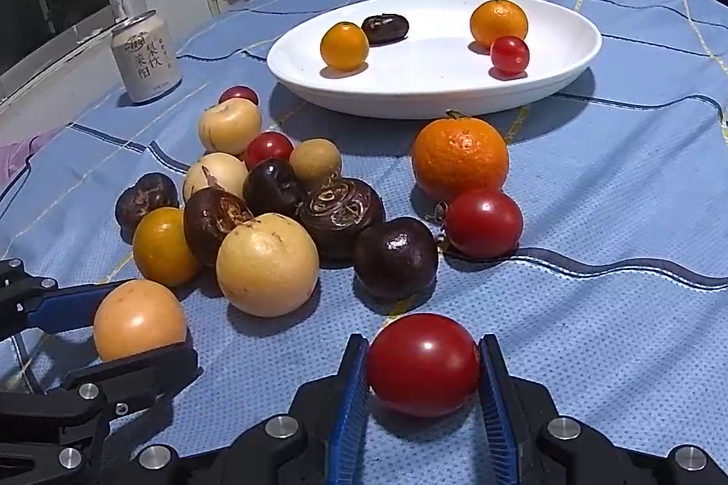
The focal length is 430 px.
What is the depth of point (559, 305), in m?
0.157
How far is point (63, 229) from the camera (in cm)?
22.0
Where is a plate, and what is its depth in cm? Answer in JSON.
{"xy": [436, 92], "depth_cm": 21.2}
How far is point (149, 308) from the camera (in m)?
0.138
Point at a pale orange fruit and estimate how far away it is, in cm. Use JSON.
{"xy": [138, 320], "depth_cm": 13.3}
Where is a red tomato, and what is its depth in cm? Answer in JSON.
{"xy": [424, 365], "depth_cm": 10.6}
